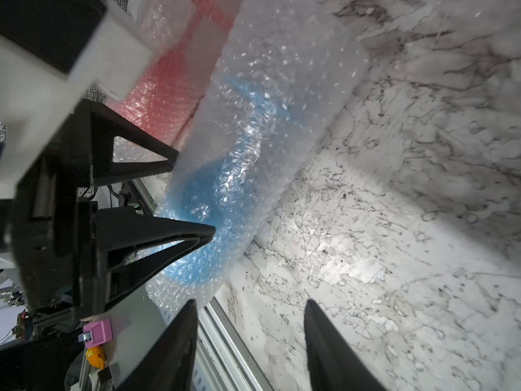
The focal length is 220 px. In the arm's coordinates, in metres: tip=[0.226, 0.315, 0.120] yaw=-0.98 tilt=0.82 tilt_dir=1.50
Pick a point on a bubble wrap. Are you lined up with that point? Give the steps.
Bubble wrap: at (286, 76)
Going straight down, the gripper lands at: (339, 257)
Error right in the picture ≈ -0.014 m
Error up in the picture ≈ 0.120 m
Picture right, in the arm's axes = (cos(yaw), sin(yaw)) = (cos(-0.98), sin(-0.98)) = (0.557, -0.830)
Picture up, in the arm's axes = (-sin(yaw), cos(yaw)) = (0.830, 0.557)
Move = error right × picture right + error up × picture up = -0.014 × (0.557, -0.830) + 0.120 × (0.830, 0.557) = (0.092, 0.078) m
Target = tip + move = (0.226, 0.315) + (0.092, 0.078) = (0.318, 0.393) m
Distance to move = √(0.092² + 0.078²) = 0.121 m
Lined up (within 0.02 m)? 0.121 ≥ 0.02, so no
